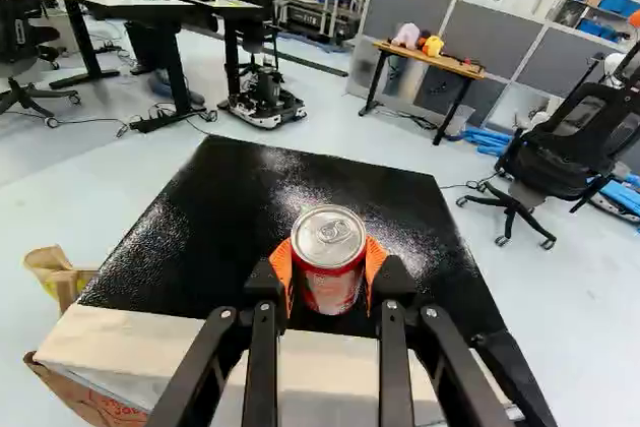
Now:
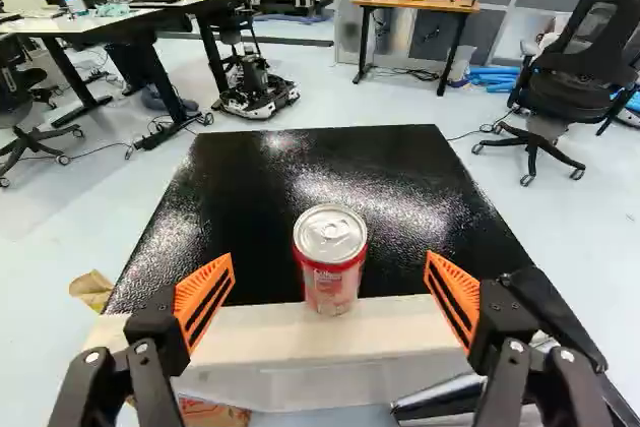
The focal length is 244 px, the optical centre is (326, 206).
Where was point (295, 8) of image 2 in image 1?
[318, 35]
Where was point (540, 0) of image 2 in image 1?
[539, 81]
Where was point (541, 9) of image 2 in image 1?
[539, 90]
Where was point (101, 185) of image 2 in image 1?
[84, 157]
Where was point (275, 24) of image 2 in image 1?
[297, 45]
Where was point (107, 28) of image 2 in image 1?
[133, 8]
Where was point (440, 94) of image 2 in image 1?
[435, 143]
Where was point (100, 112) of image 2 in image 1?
[102, 84]
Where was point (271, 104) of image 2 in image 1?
[278, 116]
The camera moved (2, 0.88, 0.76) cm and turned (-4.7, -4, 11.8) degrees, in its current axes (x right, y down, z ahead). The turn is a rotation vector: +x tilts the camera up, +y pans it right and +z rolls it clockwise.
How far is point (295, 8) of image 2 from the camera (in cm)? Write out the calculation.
Match in image 1: (318, 35)
Lens distortion: small
Corrected for the turn = (318, 35) rotated by (4.7, 4, -11.8) degrees = (296, 8)
Disparity in x = 296 - 295 = 1 px, too small to triangulate
Depth by eye: about 456.2 cm
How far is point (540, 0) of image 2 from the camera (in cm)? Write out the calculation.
Match in image 1: (539, 81)
Lens distortion: too large to triangulate
Depth by eye: about 211.1 cm
